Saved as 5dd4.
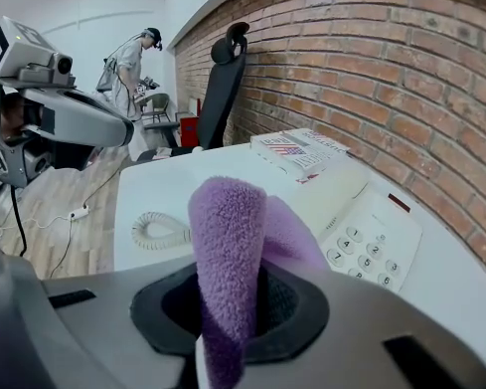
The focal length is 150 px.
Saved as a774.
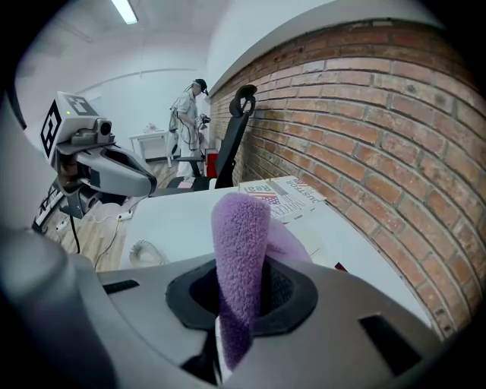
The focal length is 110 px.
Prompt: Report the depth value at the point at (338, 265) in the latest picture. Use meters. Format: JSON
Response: {"answer_m": 0.121}

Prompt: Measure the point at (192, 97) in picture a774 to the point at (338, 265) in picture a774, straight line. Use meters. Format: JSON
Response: {"answer_m": 1.959}

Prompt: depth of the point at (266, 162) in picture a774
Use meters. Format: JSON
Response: {"answer_m": 0.692}

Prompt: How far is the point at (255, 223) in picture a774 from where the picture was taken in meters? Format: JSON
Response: {"answer_m": 0.069}

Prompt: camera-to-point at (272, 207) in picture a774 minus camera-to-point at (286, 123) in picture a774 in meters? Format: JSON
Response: {"answer_m": -0.216}

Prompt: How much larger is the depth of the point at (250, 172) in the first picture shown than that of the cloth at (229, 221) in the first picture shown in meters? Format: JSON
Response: {"answer_m": 0.238}

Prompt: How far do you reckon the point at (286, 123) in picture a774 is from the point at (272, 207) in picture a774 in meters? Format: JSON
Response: {"answer_m": 0.459}

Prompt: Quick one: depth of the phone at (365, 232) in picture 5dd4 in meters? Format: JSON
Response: {"answer_m": 0.212}

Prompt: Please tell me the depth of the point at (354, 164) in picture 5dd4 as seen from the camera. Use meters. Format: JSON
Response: {"answer_m": 0.392}

